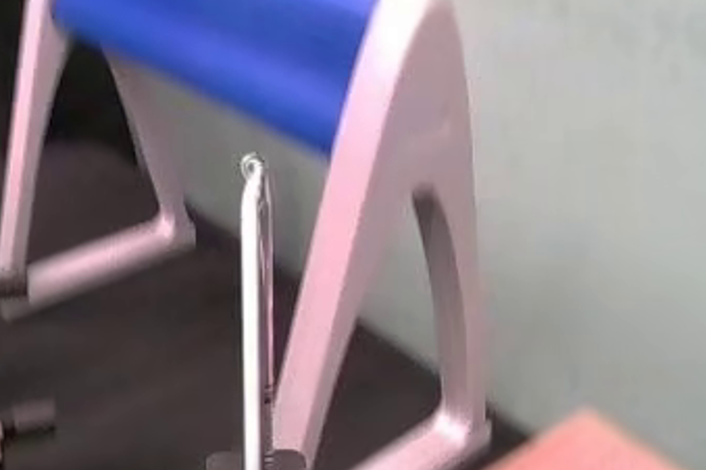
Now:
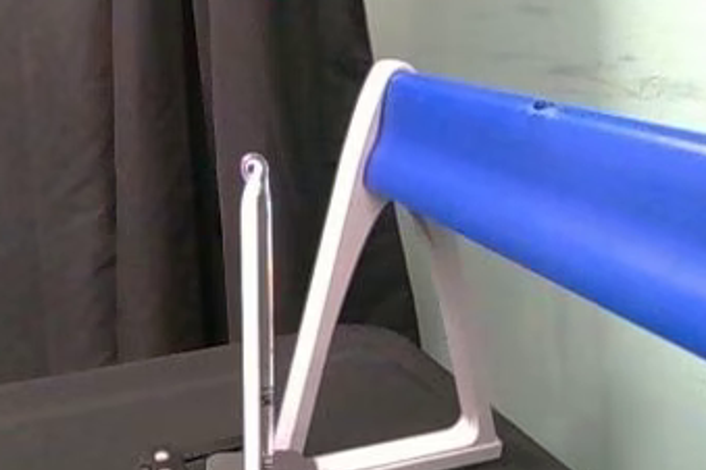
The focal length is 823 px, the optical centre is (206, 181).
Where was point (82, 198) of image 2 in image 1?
out of view
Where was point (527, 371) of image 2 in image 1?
[226, 164]
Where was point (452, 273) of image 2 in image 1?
[141, 90]
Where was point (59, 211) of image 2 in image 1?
out of view
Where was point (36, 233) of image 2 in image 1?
out of view
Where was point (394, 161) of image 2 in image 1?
out of view
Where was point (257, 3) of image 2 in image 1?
out of view
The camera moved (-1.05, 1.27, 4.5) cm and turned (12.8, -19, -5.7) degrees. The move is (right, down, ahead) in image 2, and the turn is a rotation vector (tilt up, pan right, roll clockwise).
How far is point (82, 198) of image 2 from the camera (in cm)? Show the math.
Match in image 1: out of view, so can't triangulate
Depth ~ 110.9 cm
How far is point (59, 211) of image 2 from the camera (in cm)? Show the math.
Match in image 1: out of view, so can't triangulate
Depth ~ 113.3 cm
